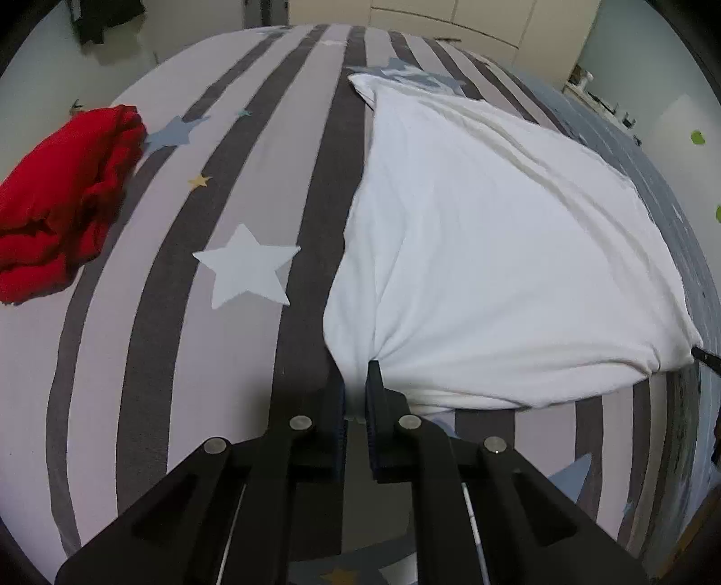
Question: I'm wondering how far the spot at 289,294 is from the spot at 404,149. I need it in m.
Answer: about 0.143 m

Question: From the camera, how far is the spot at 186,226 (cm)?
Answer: about 17.5 cm

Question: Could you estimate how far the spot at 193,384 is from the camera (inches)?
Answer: about 5.3 in

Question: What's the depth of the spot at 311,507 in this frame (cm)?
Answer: about 11.2 cm

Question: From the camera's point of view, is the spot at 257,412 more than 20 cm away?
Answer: nope

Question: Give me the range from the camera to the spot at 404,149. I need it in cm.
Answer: about 19.3 cm

